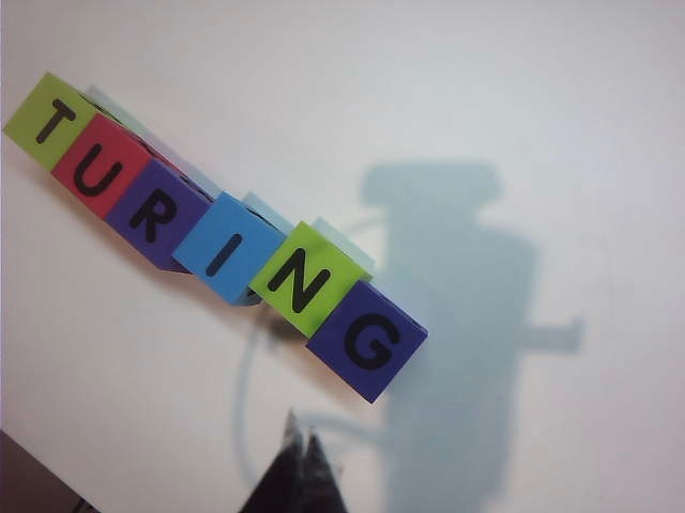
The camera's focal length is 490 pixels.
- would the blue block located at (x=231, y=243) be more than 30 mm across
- Yep.
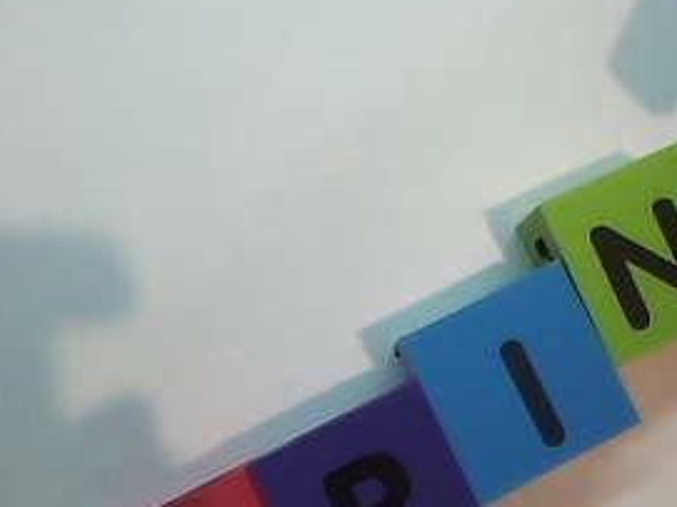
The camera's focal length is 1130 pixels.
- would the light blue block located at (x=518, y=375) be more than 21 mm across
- Yep.
